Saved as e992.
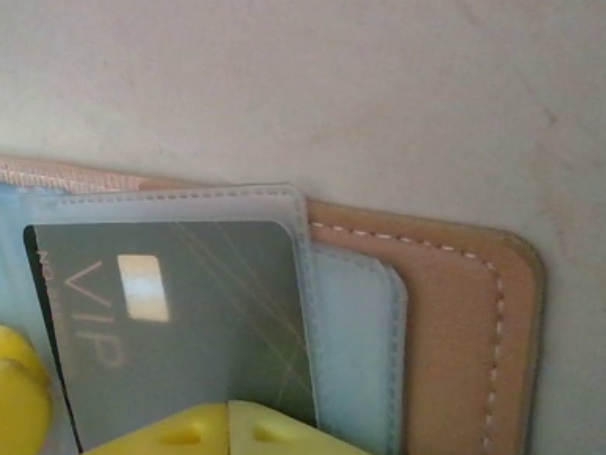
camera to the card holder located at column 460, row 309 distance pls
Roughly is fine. 7cm
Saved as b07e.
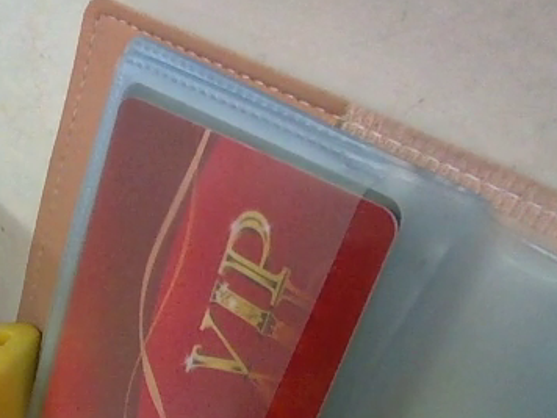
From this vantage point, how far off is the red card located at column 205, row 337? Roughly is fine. 10cm
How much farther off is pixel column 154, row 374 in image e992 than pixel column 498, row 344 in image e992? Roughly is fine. 3cm
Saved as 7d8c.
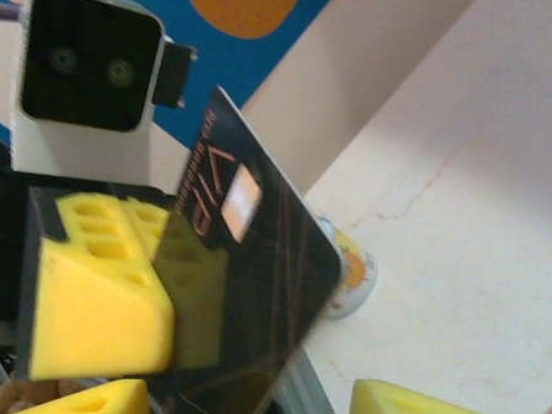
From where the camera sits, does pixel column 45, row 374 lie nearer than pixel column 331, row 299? no
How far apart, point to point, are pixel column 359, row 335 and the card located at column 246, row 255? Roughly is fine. 36cm
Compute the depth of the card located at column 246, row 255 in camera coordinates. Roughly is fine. 8cm
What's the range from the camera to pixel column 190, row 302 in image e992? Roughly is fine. 9cm
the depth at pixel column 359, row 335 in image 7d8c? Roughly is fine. 42cm
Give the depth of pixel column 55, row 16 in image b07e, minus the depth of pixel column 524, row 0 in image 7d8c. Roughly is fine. -41cm
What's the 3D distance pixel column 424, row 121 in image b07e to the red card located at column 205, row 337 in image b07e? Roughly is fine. 5cm
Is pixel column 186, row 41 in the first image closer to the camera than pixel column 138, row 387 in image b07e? yes
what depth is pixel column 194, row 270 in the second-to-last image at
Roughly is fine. 10cm
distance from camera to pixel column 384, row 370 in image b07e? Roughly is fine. 8cm
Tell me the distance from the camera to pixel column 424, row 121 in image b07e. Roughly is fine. 9cm
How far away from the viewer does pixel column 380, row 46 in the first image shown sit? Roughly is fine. 7cm
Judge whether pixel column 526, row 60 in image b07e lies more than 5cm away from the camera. yes
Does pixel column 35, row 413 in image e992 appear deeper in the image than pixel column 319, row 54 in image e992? yes
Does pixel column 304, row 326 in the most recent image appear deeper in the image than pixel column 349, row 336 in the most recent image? no
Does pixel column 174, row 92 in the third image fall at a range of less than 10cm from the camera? no
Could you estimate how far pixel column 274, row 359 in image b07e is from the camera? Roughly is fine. 9cm
